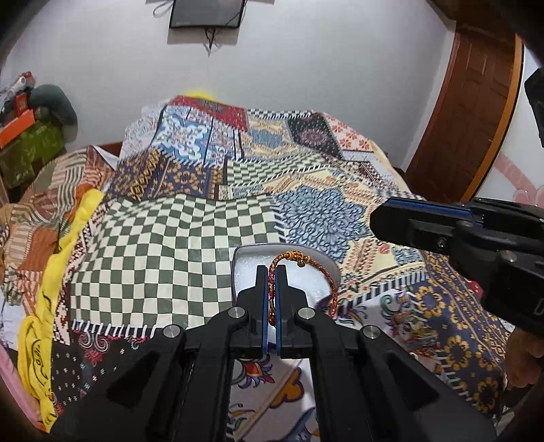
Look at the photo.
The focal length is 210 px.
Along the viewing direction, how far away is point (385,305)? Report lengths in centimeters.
16.2 centimetres.
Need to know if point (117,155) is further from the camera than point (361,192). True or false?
True.
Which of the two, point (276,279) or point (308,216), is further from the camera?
Point (308,216).
